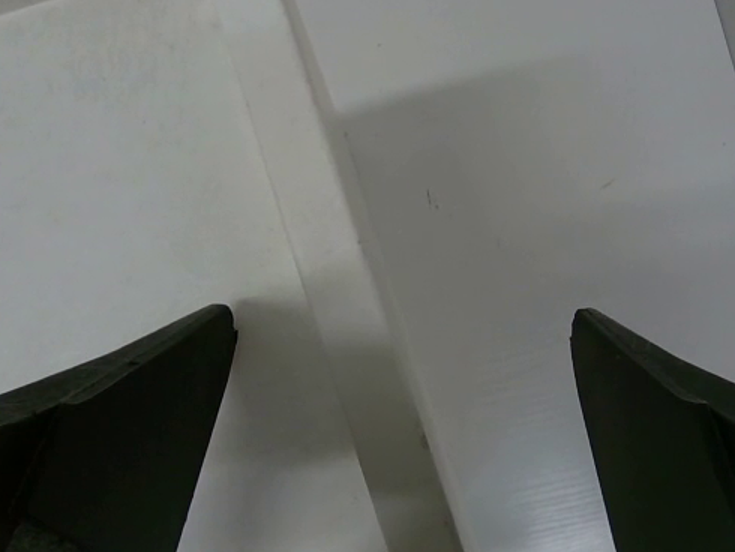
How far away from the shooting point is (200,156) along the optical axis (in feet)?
0.54

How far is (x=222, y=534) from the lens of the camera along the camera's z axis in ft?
0.52

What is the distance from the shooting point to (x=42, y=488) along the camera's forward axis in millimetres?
82

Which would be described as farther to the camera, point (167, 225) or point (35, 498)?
point (167, 225)

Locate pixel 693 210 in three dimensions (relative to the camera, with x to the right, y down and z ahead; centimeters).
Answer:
(22.6, -4.5, 38.6)

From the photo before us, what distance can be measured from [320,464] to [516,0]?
0.36m

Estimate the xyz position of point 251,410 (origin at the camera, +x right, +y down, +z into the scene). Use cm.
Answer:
(-3.0, 3.5, 16.1)

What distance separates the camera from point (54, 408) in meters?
0.09

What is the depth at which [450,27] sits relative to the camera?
39.9cm

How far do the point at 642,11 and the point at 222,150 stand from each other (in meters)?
0.36

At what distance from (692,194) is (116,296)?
1.219 feet

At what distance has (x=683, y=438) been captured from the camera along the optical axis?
3.23 inches

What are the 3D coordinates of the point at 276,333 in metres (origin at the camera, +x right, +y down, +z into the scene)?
(-0.024, 0.015, 0.163)

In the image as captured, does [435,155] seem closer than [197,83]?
No

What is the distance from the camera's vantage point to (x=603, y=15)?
1.285 feet

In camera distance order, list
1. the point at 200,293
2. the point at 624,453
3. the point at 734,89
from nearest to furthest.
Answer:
the point at 624,453 < the point at 200,293 < the point at 734,89

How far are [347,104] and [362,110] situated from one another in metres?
0.01

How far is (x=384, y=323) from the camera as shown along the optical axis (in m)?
0.13

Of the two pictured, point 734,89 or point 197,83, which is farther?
point 734,89

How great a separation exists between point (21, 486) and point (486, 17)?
40.1 centimetres

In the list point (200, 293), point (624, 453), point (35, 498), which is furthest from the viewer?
point (200, 293)

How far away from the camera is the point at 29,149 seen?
16.7 centimetres

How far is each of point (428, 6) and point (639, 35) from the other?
0.15 metres
